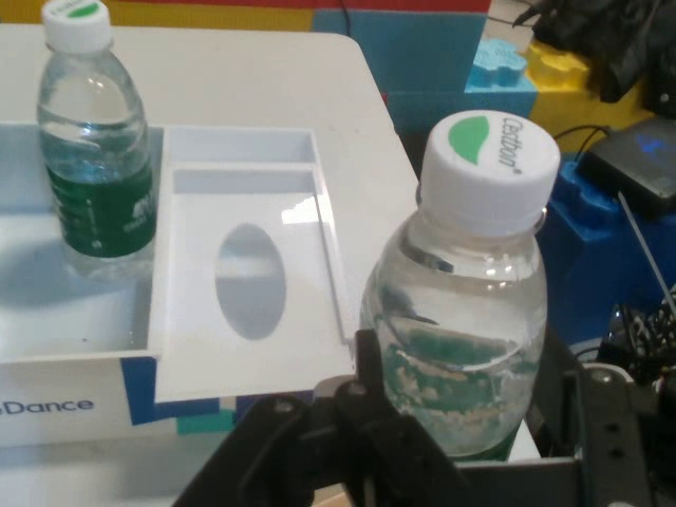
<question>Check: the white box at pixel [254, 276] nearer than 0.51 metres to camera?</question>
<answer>yes</answer>
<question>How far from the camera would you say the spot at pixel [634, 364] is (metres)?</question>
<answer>Estimated at 0.63 metres.</answer>
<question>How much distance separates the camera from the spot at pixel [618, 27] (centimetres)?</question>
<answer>I'd say 119 centimetres.</answer>
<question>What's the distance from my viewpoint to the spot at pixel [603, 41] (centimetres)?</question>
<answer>Looks like 122 centimetres.</answer>
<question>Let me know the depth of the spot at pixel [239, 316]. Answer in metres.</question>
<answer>Somewhere near 0.35 metres.</answer>
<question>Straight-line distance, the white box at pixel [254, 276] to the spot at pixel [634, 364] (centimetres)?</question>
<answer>approx 44 centimetres</answer>
